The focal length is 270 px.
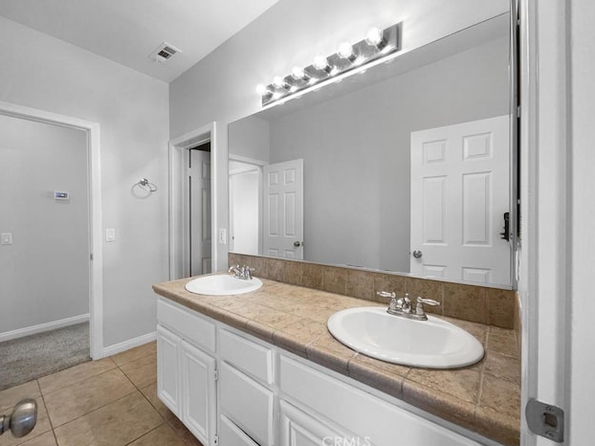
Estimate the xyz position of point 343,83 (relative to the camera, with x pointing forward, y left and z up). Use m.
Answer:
(1.44, -0.25, 0.75)

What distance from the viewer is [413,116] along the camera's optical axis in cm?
123

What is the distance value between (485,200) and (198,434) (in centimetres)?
174

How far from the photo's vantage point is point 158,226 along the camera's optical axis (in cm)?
279

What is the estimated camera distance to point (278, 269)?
1.80m

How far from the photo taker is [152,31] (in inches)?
80.9

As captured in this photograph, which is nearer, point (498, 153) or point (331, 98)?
point (498, 153)

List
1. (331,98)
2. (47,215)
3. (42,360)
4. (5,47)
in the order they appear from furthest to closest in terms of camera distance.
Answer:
1. (47,215)
2. (42,360)
3. (5,47)
4. (331,98)

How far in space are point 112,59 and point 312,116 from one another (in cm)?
211

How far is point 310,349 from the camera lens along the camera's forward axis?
86 cm

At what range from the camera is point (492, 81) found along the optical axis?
103cm

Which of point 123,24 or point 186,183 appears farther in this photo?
point 186,183

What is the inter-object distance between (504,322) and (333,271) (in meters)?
0.77

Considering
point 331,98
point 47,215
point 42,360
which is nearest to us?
point 331,98

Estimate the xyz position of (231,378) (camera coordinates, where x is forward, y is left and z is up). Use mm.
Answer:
(1184, 293, -684)

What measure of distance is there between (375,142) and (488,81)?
49 centimetres

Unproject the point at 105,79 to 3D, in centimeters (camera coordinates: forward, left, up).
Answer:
(240, 173, 129)

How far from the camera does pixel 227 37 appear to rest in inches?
83.6

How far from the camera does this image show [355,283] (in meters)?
1.41

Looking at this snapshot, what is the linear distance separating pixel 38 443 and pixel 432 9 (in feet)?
9.82

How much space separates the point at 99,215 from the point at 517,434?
290 cm

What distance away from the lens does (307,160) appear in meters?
1.62

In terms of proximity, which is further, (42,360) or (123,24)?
(42,360)
